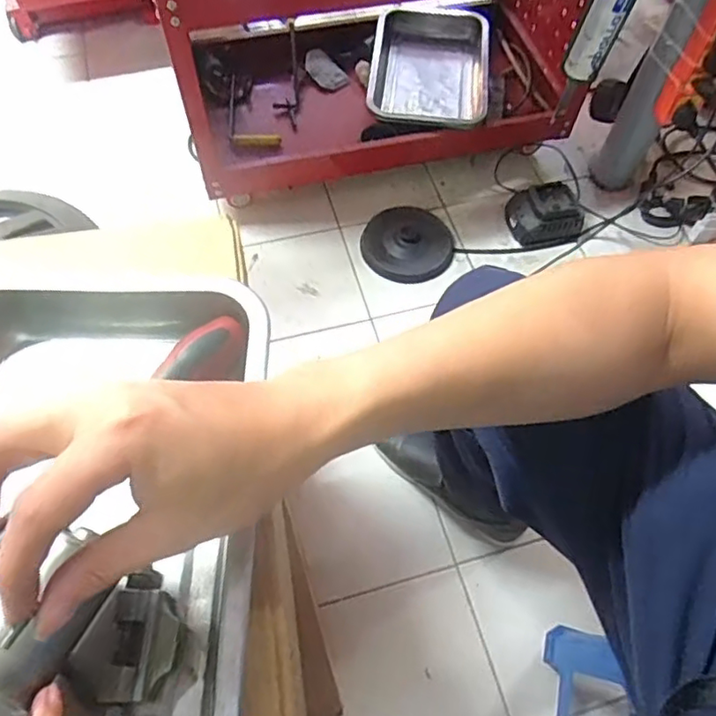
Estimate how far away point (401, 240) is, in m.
1.012
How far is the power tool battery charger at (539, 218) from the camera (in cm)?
105.2
